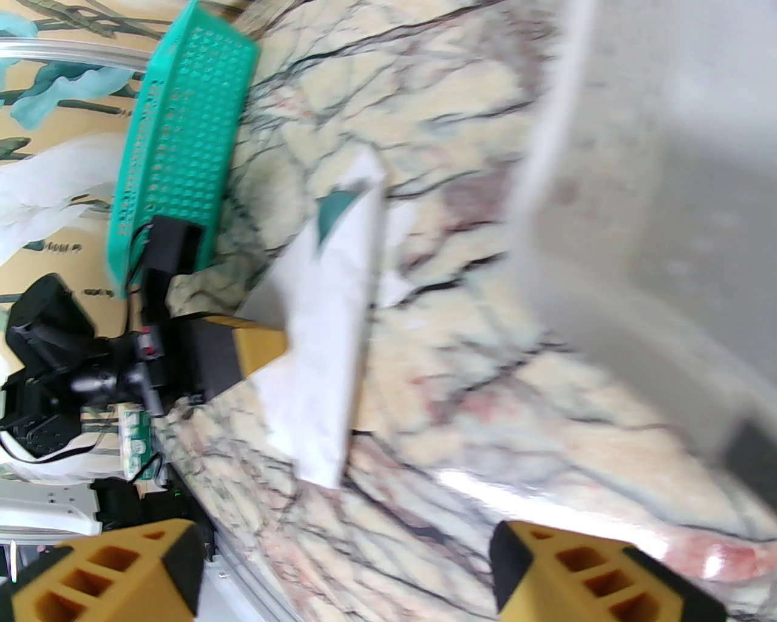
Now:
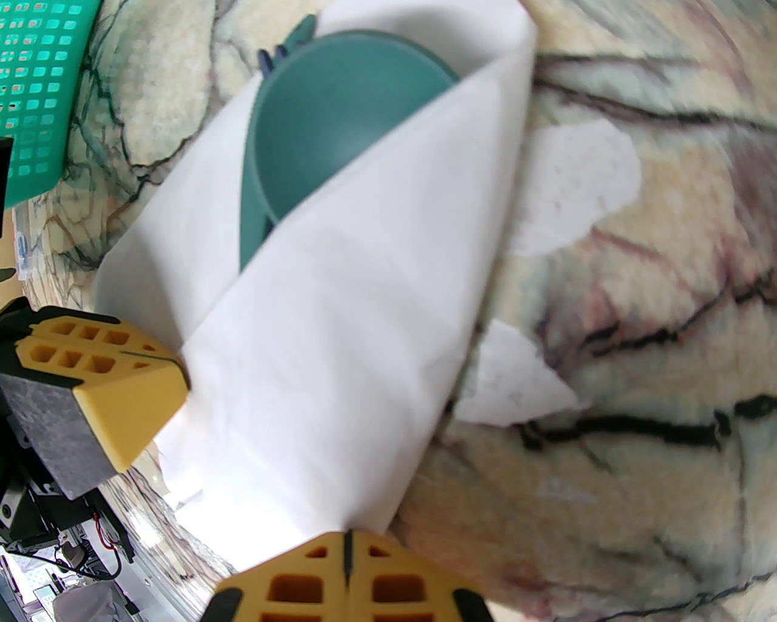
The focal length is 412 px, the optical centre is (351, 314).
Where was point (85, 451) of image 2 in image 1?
[232, 362]
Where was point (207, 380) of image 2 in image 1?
[298, 333]
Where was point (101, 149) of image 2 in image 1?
[244, 244]
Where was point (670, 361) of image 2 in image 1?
[432, 263]
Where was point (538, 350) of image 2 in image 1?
[397, 275]
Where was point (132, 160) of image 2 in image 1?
[265, 248]
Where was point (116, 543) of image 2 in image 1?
[203, 541]
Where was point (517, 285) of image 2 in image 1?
[389, 257]
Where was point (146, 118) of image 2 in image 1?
[272, 227]
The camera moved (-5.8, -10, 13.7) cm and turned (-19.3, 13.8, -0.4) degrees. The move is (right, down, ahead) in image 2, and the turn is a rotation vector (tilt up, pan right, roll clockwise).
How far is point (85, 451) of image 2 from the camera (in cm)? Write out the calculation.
In image 1: (232, 362)
Lens distortion: too large to triangulate
Estimated depth: about 10.5 cm
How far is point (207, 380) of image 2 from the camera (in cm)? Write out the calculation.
In image 1: (298, 333)
Lens distortion: too large to triangulate
Estimated depth: about 11.9 cm
